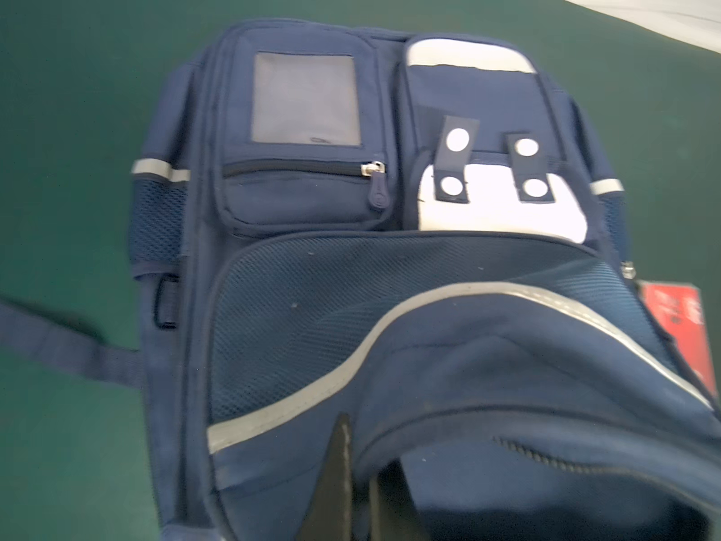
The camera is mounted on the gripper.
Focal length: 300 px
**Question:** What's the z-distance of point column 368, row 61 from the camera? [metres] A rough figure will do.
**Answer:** 0.24m

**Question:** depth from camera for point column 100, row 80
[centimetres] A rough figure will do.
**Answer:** 26cm

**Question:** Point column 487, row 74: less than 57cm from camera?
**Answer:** Yes

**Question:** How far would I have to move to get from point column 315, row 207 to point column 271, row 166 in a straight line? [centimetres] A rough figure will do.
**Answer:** 4cm

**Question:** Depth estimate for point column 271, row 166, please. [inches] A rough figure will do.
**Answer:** 8in

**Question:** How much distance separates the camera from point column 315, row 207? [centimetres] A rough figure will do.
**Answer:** 20cm

